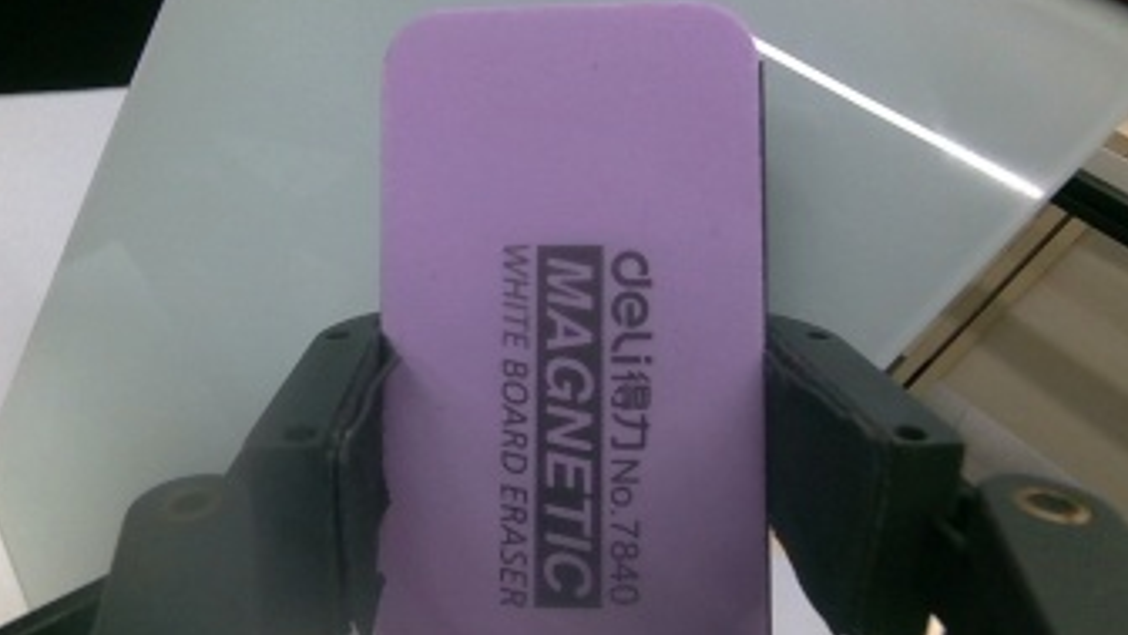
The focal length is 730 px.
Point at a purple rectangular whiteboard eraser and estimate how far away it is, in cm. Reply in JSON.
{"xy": [575, 609], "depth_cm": 8.2}
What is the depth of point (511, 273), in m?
0.09
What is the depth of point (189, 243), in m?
0.21
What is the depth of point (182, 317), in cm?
20.7
